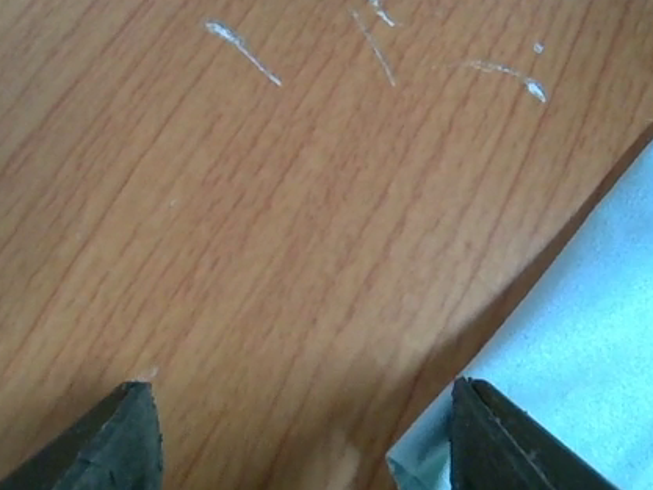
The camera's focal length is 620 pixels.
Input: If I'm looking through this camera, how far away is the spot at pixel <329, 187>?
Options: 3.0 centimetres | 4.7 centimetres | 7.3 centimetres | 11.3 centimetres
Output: 11.3 centimetres
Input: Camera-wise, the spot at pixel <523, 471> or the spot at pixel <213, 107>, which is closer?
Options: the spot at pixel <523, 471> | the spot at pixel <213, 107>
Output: the spot at pixel <523, 471>
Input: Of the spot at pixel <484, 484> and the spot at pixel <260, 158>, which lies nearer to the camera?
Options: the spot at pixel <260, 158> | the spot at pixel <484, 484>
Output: the spot at pixel <484, 484>
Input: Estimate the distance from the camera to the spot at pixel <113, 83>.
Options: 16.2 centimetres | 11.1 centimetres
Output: 11.1 centimetres
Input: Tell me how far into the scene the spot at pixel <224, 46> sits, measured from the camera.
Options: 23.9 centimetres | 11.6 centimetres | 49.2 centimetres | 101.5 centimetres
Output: 11.6 centimetres
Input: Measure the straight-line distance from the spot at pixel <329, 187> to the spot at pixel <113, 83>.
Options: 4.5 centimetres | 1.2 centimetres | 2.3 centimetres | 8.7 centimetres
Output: 4.5 centimetres
